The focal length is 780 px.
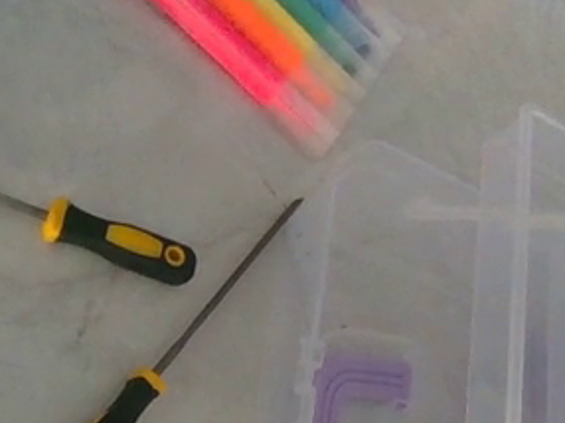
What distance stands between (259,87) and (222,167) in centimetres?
4.3

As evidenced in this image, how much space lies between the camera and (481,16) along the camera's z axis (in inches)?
19.27

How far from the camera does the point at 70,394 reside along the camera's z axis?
27.4 centimetres

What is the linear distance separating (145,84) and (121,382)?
0.130 meters

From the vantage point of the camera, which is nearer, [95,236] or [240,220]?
[95,236]

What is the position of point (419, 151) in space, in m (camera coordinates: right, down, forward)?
(0.072, -0.031, 0.420)

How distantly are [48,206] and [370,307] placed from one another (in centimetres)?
15.6

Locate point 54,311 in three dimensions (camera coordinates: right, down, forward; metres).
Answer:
(-0.085, 0.037, 0.282)

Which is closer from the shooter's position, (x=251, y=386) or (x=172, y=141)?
(x=251, y=386)

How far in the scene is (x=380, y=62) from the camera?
409mm

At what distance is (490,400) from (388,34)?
0.240 m

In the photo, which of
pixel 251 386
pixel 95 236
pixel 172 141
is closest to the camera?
pixel 95 236

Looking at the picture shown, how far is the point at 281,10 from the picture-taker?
14.91 inches

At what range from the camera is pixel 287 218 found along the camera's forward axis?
1.170 ft

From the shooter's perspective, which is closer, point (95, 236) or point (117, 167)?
point (95, 236)

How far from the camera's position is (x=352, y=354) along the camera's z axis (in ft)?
1.148

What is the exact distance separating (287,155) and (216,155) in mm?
38

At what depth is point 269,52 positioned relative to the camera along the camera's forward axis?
0.367 meters

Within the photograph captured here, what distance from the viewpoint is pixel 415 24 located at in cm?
45.3

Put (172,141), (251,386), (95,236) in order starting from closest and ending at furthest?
(95,236)
(251,386)
(172,141)

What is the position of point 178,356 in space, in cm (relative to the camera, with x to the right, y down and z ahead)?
(-4.1, 5.8, 30.3)

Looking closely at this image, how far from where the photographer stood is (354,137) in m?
0.397

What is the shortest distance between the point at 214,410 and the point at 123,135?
119 millimetres
